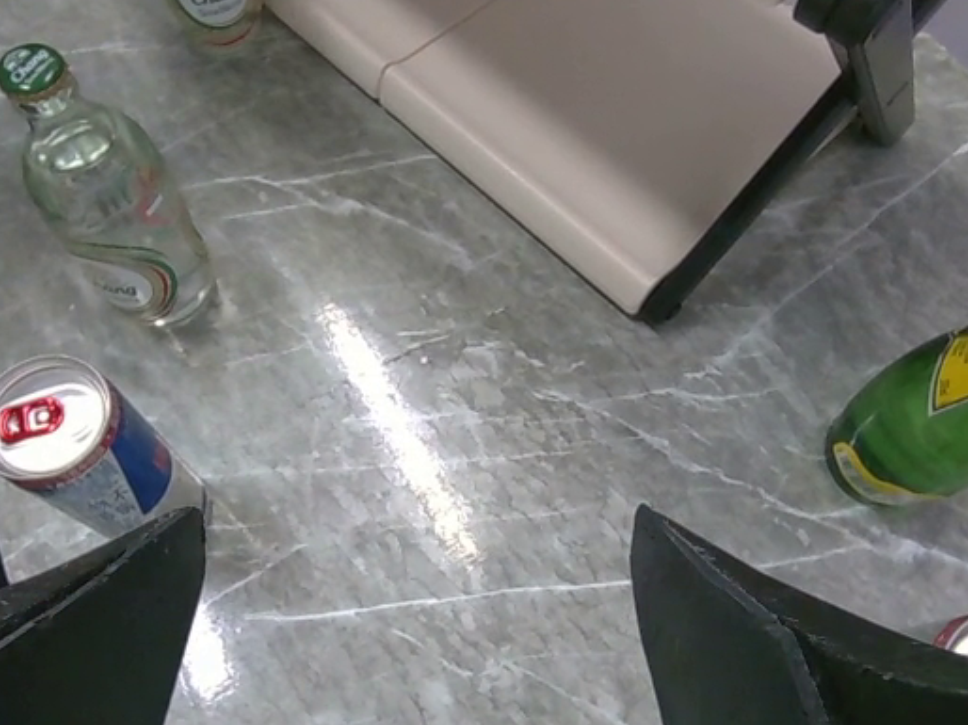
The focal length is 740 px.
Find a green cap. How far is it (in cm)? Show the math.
Location: (31, 70)
Endpoints: (5, 94), (52, 47)
Span in the image = √((52 − 5)² + (94 − 47)²) = 66 px
True span ≈ 2.7 cm
Depth = focal length × true span / span in the image = 740 × 2.7 / 66 = 30.3 cm
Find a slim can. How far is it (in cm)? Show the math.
Location: (59, 430)
Endpoints: (49, 501), (138, 412)
Span in the image = √((138 − 49)² + (501 − 412)²) = 126 px
True span ≈ 4.8 cm
Depth = focal length × true span / span in the image = 740 × 4.8 / 126 = 28.2 cm
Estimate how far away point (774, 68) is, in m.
0.49
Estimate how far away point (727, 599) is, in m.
0.10
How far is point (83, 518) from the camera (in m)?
0.32
